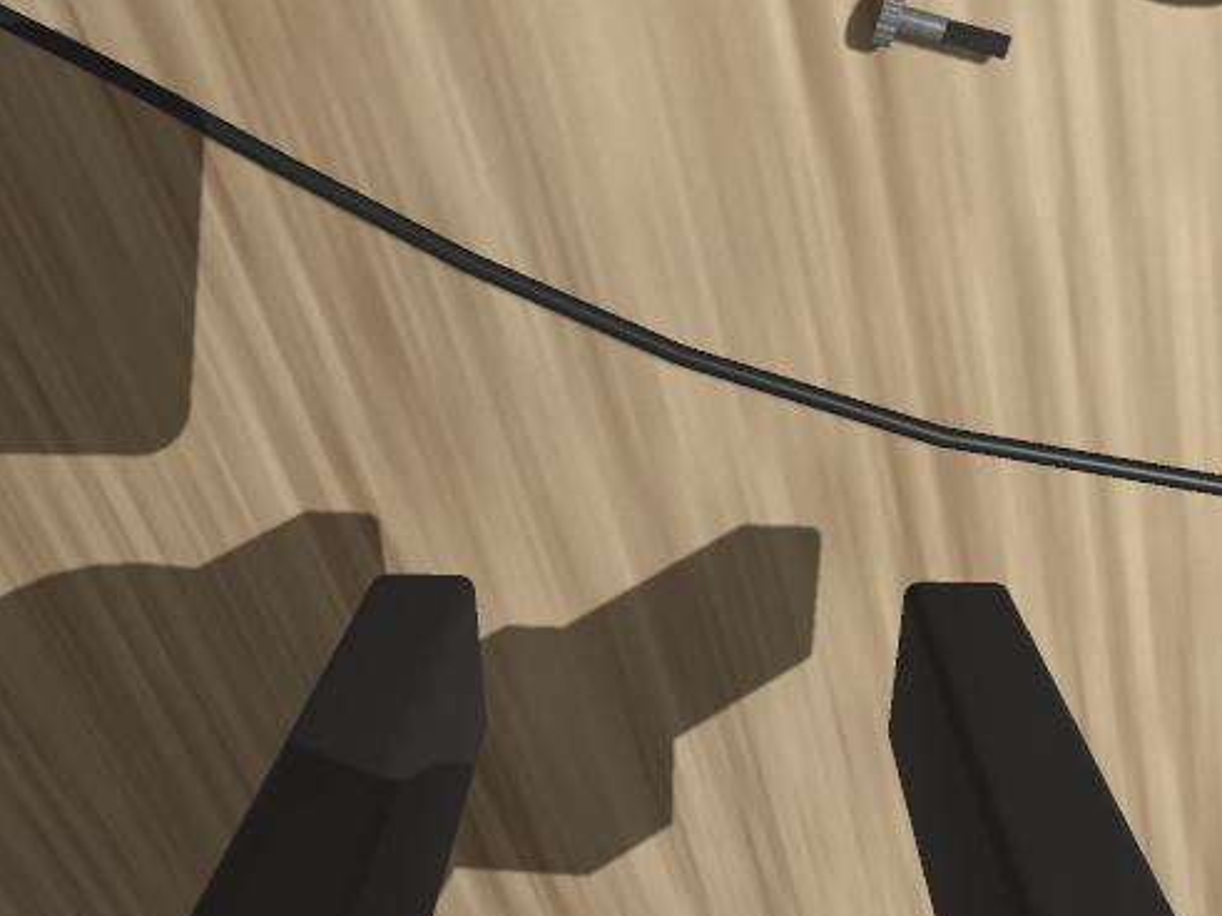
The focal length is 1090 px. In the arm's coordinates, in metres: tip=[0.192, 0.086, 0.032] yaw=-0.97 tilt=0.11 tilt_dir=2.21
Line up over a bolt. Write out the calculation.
Bolt: pixel (932, 26)
Where the gripper would land: (719, 511)
Offset right in the picture: about 0.025 m
Offset up in the picture: about 0.070 m
Picture right, in the arm's axes = (cos(yaw), sin(yaw)) = (cos(-0.97), sin(-0.97)) = (0.565, -0.825)
Picture up, in the arm's axes = (-sin(yaw), cos(yaw)) = (0.825, 0.565)
Move = offset right * picture right + offset up * picture up = 0.025 * (0.565, -0.825) + 0.070 * (0.825, 0.565) = (0.072, 0.019) m
Goal = tip + move = (0.192, 0.086) + (0.072, 0.019) = (0.264, 0.105) m
Length of the move = sqrt(0.072^2 + 0.019^2) = 0.074 m
Lined up already (within 0.02 m)? 0.074 >= 0.02, so no
